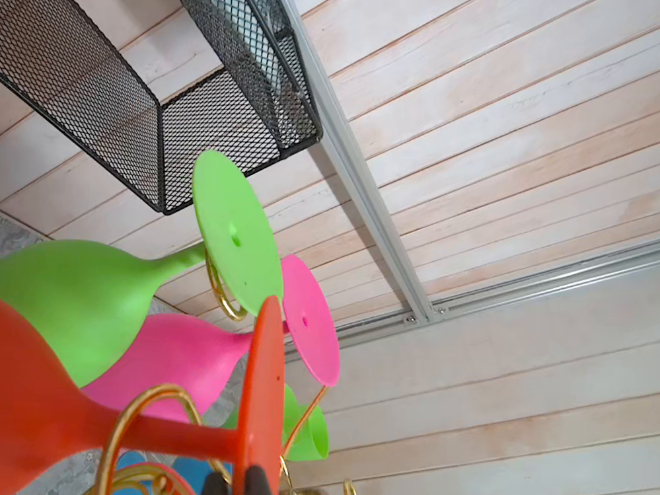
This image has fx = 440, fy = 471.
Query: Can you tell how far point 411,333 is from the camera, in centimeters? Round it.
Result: 101
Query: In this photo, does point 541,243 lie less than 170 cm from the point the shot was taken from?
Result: yes
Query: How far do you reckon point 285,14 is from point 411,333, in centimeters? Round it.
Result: 78
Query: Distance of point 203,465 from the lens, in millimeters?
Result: 490
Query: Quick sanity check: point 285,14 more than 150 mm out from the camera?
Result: yes
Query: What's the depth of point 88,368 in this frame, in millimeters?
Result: 198
